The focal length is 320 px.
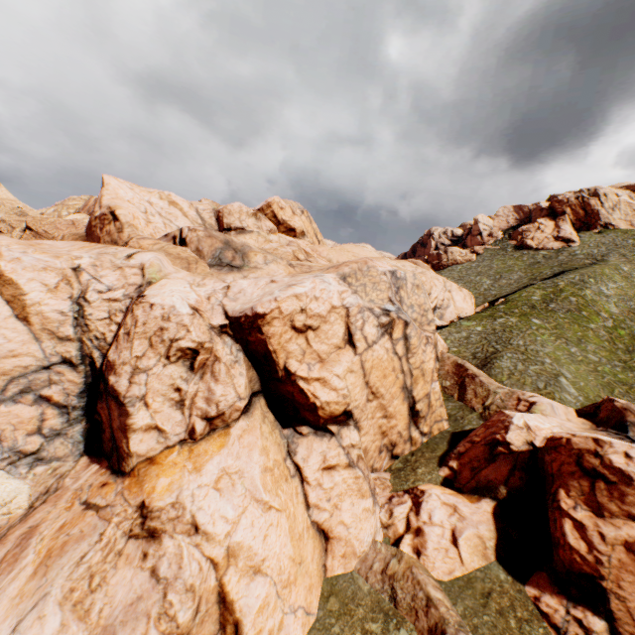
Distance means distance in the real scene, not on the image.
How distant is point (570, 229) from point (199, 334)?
88.5 meters

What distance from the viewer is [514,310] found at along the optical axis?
44.8 meters

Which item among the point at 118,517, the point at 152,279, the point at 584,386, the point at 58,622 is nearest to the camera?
the point at 58,622

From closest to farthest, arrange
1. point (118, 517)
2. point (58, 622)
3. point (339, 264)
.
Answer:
point (58, 622), point (118, 517), point (339, 264)

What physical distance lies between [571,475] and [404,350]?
457 inches

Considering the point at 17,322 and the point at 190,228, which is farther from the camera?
the point at 190,228

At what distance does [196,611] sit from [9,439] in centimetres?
1544

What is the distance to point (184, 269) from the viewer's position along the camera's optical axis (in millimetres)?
27156

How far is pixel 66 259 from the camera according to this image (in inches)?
859

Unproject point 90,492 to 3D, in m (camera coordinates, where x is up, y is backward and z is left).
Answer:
(-9.21, -16.70, 11.93)

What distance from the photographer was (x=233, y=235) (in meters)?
33.2

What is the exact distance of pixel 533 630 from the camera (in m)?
13.8

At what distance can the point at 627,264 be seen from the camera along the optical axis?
57.4 meters

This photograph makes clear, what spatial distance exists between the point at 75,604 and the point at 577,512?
73.6ft

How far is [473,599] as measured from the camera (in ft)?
49.8

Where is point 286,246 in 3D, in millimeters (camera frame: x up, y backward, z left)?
(7932, -35500, 3495)

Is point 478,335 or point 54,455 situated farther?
point 478,335

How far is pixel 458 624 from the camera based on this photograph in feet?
44.9

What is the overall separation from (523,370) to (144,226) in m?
41.1

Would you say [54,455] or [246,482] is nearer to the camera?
[246,482]

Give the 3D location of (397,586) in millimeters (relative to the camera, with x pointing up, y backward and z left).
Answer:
(-13323, -15703, -3950)

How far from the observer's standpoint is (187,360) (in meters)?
18.4

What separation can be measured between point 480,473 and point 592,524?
642 cm
